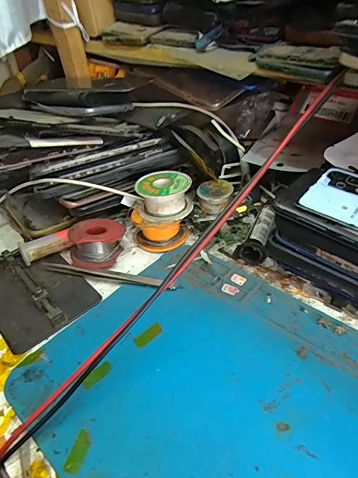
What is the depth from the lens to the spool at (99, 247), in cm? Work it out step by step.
Opposite edges: (67, 234), (124, 234)
True size parallel to the image plane ~ 5.5 cm
Apparent size = 124 - 67 = 57 px
Focal length ~ 350 px
Distance = focal length * true size / apparent size = 350 * 5.5 / 57 = 33.8 cm
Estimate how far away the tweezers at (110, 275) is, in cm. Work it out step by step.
Opposite edges: (44, 265), (176, 286)
True size parallel to the image plane ~ 12.3 cm
Apparent size = sqrt((176 - 44)**2 + (286 - 265)**2) = 134 px
Distance = focal length * true size / apparent size = 350 * 12.3 / 134 = 32.1 cm
